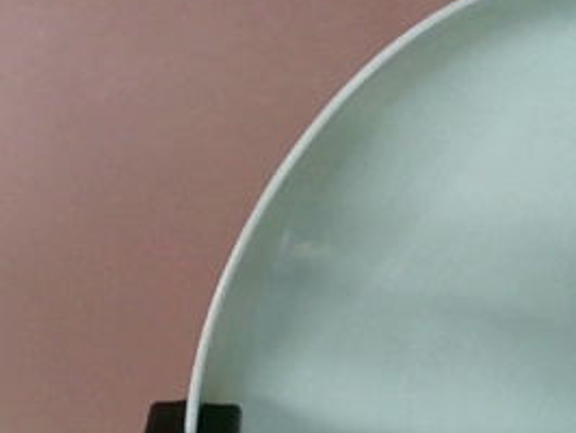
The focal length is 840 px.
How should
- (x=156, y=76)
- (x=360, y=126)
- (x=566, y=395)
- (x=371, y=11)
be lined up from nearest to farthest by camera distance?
1. (x=360, y=126)
2. (x=566, y=395)
3. (x=371, y=11)
4. (x=156, y=76)

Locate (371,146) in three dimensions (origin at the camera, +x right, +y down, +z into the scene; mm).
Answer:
(15, -13, 154)

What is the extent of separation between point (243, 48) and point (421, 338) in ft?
0.961

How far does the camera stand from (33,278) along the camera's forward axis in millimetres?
633

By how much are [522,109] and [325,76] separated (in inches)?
9.16

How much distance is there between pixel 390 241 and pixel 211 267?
11.99 inches

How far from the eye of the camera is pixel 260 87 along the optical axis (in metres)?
0.423

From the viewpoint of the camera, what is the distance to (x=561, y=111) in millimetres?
161

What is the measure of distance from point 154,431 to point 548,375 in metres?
0.080

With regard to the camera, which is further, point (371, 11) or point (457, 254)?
point (371, 11)

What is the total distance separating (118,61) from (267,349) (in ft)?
1.346

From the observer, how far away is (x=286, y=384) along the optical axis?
16.1 centimetres

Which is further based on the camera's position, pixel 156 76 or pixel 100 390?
pixel 100 390

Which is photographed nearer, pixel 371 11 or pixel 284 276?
pixel 284 276

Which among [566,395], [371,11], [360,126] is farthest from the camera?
[371,11]

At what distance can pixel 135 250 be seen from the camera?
0.519m

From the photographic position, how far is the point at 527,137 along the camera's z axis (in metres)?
0.161

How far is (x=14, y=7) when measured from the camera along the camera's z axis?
2.172ft

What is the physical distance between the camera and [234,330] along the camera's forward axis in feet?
0.505

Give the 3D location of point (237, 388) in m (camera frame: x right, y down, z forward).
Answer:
(-0.009, 0.031, 0.157)

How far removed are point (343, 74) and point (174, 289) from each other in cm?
17.6

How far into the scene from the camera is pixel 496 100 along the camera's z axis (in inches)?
6.20

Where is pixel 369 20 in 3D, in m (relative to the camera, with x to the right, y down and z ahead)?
(0.036, -0.086, 0.365)
